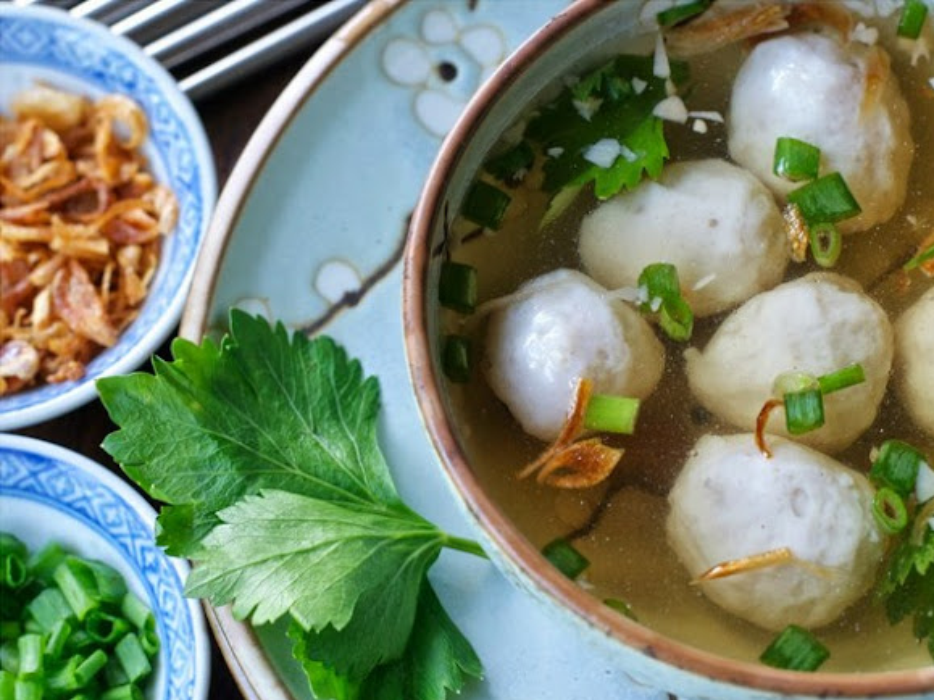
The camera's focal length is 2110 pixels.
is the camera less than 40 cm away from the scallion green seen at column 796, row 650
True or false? True
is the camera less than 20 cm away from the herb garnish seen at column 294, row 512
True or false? False
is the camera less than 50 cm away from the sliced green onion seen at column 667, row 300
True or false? True
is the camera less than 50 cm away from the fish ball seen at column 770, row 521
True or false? True
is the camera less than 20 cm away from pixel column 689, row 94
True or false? False
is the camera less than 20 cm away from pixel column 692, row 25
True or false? False
